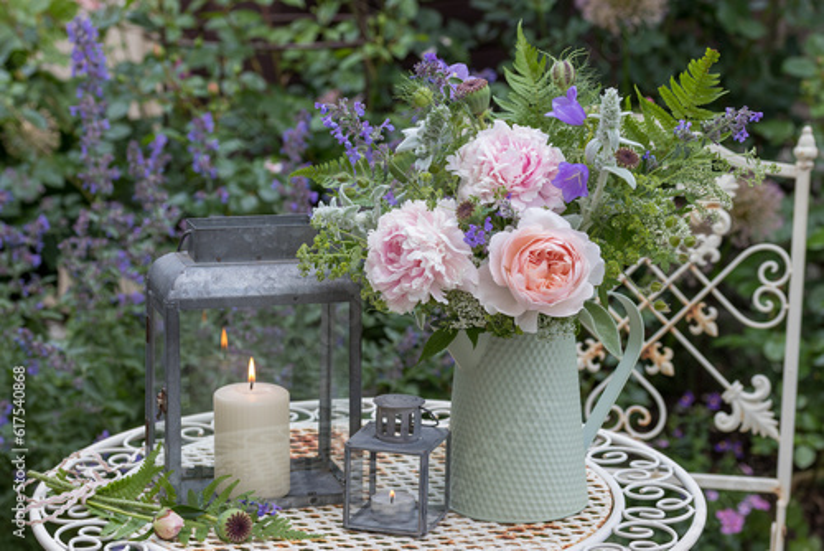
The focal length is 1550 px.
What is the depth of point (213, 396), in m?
1.436
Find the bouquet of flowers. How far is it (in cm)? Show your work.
Position in the image: (518, 192)
Endpoints: (300, 251), (758, 116)
Span in the image = √((758 - 300)² + (251 - 116)²) = 477 px
True span ≈ 41.7 cm
Depth = focal length · true span / span in the image = 1550 · 41.7 / 477 = 135.5 cm
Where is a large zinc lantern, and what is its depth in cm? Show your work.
Position in the image: (248, 357)
Endpoints: (224, 218), (280, 505)
Span in the image = √((280 - 224)² + (505 - 218)²) = 292 px
True span ≈ 27.1 cm
Depth = focal length · true span / span in the image = 1550 · 27.1 / 292 = 143.9 cm
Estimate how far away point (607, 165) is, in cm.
132.1
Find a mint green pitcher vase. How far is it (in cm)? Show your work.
Position in the image: (524, 424)
Endpoints: (485, 518), (615, 296)
Span in the image = √((615 - 485)² + (518 - 296)²) = 257 px
True span ≈ 23.7 cm
Depth = focal length · true span / span in the image = 1550 · 23.7 / 257 = 142.9 cm
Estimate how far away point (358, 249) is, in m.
1.363
